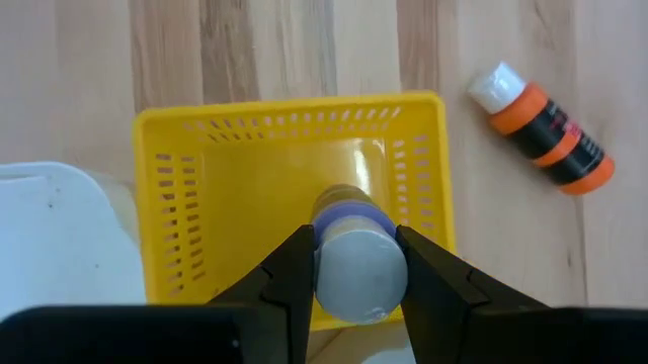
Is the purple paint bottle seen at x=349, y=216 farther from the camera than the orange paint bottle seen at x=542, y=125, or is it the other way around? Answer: the orange paint bottle
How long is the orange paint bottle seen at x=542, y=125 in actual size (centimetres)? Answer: 10.0 cm
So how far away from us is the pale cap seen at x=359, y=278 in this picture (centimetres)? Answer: 8.9 cm
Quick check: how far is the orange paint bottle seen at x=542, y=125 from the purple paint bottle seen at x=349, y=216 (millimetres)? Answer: 165 mm
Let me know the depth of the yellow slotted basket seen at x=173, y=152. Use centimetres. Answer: 17.8 cm
